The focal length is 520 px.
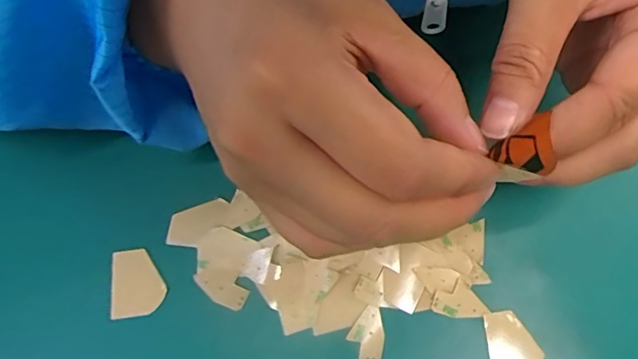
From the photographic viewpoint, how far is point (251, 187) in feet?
0.55

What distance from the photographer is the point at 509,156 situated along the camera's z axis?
16.1 cm

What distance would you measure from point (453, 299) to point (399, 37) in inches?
4.88

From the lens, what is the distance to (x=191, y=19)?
176mm

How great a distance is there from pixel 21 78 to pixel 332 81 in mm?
135

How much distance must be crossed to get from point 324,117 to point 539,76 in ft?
0.27

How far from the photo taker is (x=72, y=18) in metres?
0.20

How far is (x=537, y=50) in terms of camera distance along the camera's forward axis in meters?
0.17

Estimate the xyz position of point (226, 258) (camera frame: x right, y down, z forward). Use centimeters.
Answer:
(-4.1, 3.6, 24.9)

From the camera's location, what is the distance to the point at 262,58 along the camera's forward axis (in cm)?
13.9

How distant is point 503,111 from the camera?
0.17m

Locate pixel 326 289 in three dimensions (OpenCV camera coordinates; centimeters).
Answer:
(0.5, 4.9, 23.8)

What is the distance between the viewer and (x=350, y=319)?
0.23 metres

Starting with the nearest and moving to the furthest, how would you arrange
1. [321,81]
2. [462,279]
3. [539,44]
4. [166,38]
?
[321,81] < [539,44] < [166,38] < [462,279]

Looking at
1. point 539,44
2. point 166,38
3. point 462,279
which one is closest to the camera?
point 539,44

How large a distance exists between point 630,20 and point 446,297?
0.14 meters

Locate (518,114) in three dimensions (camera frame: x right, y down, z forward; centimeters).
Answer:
(6.9, -2.2, 16.7)

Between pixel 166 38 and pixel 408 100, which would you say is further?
pixel 166 38

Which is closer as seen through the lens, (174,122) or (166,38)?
(166,38)

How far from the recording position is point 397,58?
0.548 feet

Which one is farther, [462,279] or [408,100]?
[462,279]

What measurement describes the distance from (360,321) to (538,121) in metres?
0.13
